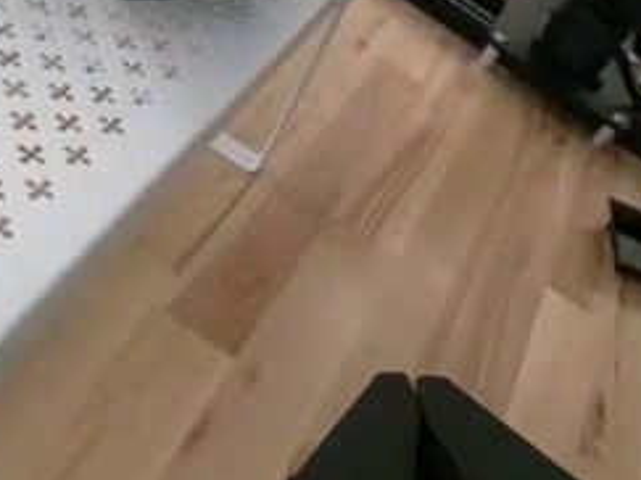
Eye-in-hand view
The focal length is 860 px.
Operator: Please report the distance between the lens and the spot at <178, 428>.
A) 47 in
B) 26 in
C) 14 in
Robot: C
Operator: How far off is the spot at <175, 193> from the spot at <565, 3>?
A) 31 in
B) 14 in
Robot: B
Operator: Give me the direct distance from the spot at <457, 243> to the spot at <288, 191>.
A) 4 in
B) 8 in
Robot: A
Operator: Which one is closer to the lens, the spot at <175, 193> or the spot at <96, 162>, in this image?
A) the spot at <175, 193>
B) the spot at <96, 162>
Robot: B
